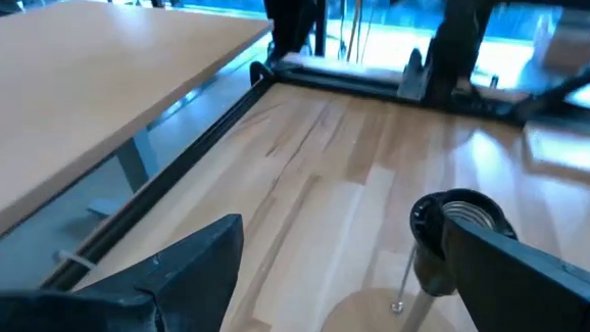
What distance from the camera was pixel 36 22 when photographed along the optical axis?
3.087 feet

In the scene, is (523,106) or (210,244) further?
(523,106)

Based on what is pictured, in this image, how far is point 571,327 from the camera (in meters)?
0.056

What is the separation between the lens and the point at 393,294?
1.133 ft

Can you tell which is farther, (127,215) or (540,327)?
(127,215)

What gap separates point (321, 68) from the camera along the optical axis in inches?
32.52

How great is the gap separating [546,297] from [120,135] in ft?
1.843

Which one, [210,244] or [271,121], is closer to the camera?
[210,244]

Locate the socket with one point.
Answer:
(453, 216)

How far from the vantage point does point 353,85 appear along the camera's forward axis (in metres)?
0.763

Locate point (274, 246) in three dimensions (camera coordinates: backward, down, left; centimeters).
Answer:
(-42.9, 10.5, 2.7)

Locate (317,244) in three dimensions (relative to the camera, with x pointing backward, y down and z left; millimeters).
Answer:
(-432, 103, -30)

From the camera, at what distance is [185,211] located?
0.475 metres

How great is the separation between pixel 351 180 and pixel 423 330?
259 millimetres

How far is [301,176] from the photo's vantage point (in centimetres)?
53.6

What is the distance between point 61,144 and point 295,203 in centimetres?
34.9

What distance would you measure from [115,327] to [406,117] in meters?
0.691

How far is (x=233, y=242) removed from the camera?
0.098 meters
